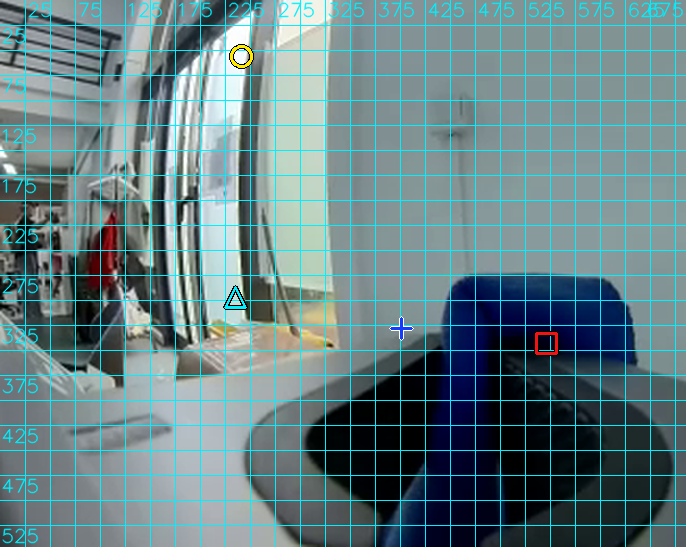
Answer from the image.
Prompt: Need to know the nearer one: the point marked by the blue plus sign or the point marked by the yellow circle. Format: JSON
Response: {"estimate": "point marked by the blue plus sign"}

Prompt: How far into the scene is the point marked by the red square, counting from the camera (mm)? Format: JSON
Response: {"estimate_mm": 84}

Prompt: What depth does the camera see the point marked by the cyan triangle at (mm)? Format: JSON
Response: {"estimate_mm": 1984}

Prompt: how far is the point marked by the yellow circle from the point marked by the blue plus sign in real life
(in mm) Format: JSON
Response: {"estimate_mm": 1874}

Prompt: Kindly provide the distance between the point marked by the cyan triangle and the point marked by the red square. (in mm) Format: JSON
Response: {"estimate_mm": 2018}

